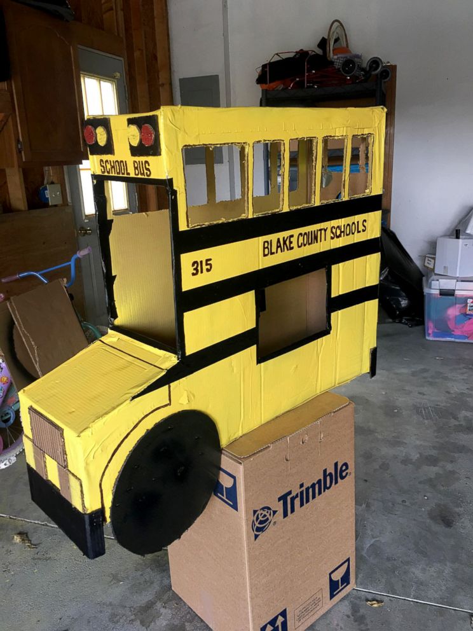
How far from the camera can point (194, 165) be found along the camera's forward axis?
5.04 metres

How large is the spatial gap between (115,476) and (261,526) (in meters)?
0.54

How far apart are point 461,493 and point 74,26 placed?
349 cm

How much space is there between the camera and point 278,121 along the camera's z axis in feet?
3.60

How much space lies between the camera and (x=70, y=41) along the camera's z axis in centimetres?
321

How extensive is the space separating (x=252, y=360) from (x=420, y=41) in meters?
4.19

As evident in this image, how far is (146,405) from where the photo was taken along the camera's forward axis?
1.02 meters

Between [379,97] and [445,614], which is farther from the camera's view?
[379,97]

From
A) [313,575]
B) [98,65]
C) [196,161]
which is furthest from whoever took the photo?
[196,161]

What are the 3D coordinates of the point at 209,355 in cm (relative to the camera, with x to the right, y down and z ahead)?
(-6, 8, 110)

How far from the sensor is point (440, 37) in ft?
13.9

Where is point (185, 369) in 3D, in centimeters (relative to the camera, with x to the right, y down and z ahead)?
(-11, 11, 106)

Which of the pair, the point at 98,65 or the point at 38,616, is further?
the point at 98,65

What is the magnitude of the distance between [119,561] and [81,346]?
48.2 inches

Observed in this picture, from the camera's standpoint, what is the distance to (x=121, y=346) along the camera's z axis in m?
1.19

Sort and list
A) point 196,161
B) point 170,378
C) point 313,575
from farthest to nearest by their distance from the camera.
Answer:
point 196,161, point 313,575, point 170,378

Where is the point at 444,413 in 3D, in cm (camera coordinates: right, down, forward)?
(120, 56, 297)

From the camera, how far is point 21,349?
2.65 m

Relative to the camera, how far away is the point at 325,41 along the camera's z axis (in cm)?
434

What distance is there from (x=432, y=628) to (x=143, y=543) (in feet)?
3.64

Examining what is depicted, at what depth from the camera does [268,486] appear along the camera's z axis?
137 centimetres

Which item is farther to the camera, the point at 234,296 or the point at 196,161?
the point at 196,161

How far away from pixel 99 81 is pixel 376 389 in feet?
10.1
